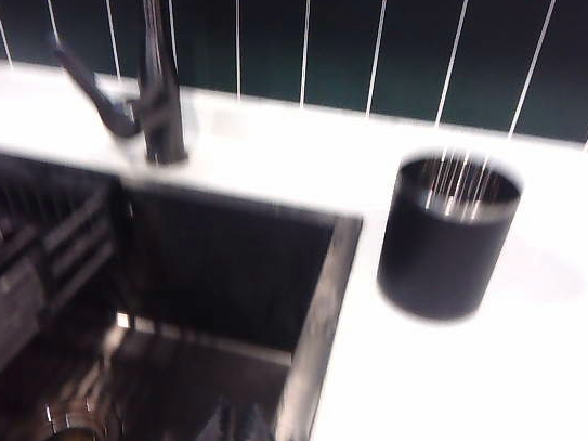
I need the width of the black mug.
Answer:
79 millimetres.
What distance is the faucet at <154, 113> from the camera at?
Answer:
499 millimetres.
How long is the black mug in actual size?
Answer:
125 millimetres.
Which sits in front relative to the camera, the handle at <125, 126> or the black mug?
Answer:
The black mug.
